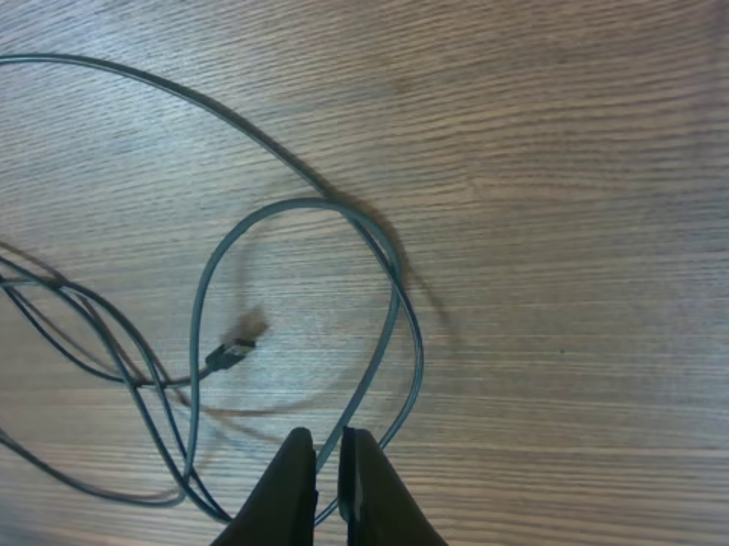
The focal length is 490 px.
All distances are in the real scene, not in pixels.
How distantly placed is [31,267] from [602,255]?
28.5cm

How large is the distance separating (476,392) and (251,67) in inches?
6.76

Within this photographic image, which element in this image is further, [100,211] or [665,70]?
[100,211]

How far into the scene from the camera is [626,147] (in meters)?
0.176

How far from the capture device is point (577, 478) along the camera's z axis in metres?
0.241

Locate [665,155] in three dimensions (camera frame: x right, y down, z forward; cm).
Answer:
(10.3, -4.0, 17.4)

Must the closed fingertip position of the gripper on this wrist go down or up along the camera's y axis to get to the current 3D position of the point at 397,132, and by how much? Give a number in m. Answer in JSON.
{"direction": "up", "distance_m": 0.088}

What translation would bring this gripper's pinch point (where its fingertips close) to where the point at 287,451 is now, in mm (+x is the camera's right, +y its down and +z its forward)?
(-6, -5, -15)

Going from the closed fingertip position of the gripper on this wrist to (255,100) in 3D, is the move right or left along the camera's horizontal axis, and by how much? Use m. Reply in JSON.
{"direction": "left", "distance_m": 0.037}

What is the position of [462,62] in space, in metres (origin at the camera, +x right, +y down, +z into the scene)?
(0.034, -0.074, 0.174)

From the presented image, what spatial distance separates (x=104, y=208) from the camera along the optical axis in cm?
23.4

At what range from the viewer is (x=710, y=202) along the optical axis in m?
0.178

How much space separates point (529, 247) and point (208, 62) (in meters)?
0.147

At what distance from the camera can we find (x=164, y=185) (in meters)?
0.221

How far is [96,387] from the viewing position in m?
0.293

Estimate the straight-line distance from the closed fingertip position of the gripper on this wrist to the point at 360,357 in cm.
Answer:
14.4

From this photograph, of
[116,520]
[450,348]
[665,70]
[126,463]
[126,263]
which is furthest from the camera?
[116,520]

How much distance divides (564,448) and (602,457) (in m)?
0.017

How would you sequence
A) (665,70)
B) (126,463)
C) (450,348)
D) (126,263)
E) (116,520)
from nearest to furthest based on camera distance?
(665,70)
(450,348)
(126,263)
(126,463)
(116,520)

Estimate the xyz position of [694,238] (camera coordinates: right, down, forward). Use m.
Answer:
(0.118, -0.012, 0.184)

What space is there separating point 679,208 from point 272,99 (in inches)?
6.12

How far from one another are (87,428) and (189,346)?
120 mm

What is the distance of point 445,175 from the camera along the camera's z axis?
7.58 inches

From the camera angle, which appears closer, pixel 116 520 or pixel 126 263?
pixel 126 263

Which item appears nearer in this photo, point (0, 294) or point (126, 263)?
point (126, 263)

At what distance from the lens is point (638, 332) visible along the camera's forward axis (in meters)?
0.203

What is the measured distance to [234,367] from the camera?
260 millimetres
